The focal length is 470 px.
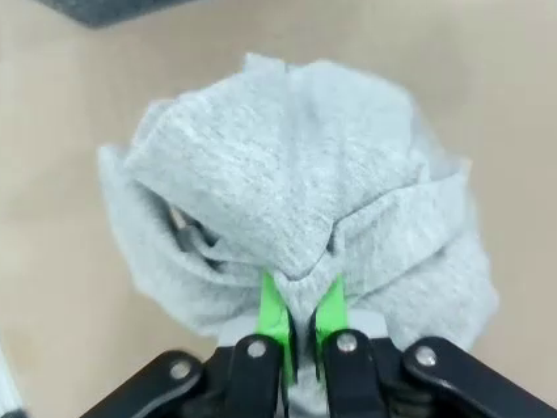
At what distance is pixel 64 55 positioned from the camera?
387mm

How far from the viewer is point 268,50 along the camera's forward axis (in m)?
0.37

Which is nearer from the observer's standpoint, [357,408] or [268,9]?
[357,408]

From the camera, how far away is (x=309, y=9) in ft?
1.21

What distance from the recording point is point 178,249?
0.14 meters

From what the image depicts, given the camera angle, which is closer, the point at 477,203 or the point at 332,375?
the point at 332,375

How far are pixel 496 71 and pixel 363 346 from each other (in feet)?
1.10

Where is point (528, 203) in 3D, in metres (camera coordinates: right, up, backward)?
(0.208, 0.002, -0.361)

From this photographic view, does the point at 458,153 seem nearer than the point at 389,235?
No

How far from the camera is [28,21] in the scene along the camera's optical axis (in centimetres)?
39.0

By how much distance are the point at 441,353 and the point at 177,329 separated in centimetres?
32.2

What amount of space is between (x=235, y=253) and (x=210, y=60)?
0.921ft

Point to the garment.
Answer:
(291, 194)

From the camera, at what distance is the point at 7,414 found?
55.2 centimetres

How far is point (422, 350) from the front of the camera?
9.8cm

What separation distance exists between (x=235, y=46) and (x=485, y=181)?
9.16 inches

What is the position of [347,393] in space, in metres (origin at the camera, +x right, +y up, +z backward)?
(0.013, -0.037, -0.090)

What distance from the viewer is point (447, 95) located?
1.188 ft
